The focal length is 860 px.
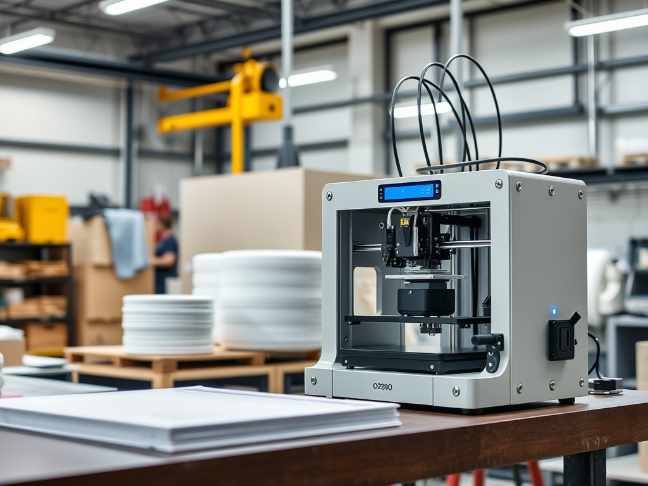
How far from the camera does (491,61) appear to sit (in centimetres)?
1126

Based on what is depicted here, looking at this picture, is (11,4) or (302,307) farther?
(11,4)

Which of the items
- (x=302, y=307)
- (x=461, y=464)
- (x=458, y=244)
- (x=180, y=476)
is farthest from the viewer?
(x=302, y=307)

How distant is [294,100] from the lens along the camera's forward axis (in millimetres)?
13945

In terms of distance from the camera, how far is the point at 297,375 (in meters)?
4.36

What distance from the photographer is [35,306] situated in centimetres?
961

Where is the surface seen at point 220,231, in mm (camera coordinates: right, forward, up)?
(-674, 5602, 76)

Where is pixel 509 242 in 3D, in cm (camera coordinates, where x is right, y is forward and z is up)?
(34, 156, 0)

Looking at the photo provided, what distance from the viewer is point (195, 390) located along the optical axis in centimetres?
163

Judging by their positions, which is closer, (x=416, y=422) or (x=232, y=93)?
(x=416, y=422)

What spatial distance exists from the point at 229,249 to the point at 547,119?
20.8 ft

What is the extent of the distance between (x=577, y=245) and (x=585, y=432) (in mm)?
386

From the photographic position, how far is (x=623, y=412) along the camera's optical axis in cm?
169

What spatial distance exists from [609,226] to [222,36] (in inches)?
280

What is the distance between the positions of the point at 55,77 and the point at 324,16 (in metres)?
4.63

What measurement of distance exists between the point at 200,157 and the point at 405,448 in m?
14.0

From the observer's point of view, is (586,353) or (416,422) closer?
(416,422)

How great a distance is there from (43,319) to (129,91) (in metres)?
5.63

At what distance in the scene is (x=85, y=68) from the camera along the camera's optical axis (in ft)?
37.6

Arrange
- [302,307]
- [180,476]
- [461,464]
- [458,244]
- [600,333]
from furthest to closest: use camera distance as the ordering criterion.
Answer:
1. [600,333]
2. [302,307]
3. [458,244]
4. [461,464]
5. [180,476]

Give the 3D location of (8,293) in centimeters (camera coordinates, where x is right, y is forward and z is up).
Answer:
(-351, 957, -56)

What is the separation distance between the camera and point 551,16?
10.7 meters

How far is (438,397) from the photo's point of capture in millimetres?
1551
